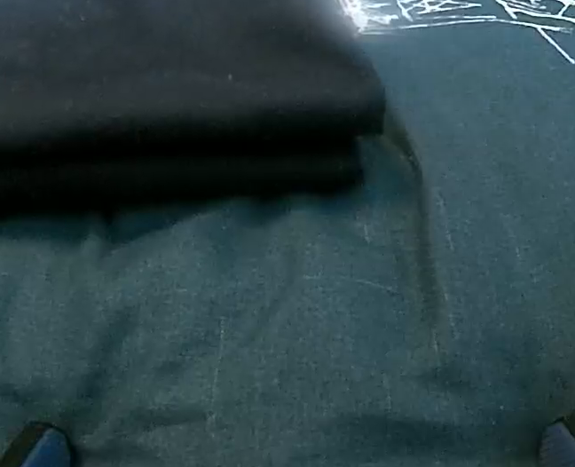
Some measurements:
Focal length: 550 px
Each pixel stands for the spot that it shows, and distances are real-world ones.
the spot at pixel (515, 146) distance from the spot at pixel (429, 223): 3.6 centimetres
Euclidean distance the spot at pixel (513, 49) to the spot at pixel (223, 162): 10.5 centimetres
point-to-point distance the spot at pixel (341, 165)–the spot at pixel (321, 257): 2.3 centimetres
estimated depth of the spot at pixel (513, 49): 16.0 centimetres
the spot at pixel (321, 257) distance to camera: 11.6 centimetres
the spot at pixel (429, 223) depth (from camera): 11.8 centimetres
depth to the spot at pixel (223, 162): 12.3 centimetres
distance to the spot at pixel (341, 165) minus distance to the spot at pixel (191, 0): -3.5 centimetres
